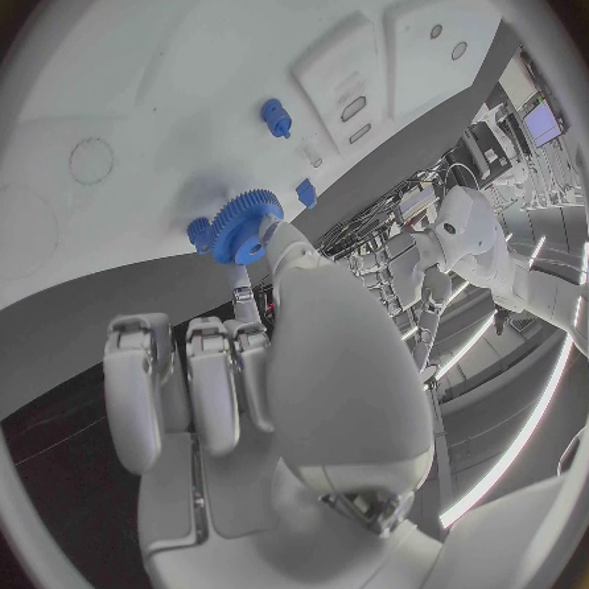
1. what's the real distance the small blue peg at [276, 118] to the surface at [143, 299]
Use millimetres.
227mm
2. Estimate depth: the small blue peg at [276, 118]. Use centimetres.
8.1cm or so.
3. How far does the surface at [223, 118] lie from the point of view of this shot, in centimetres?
The surface at [223, 118] sits about 7.5cm away.
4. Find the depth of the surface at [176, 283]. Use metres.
It's 0.214m away.
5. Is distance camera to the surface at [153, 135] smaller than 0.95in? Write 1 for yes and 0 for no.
0
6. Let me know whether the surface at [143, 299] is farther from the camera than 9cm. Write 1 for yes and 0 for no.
1
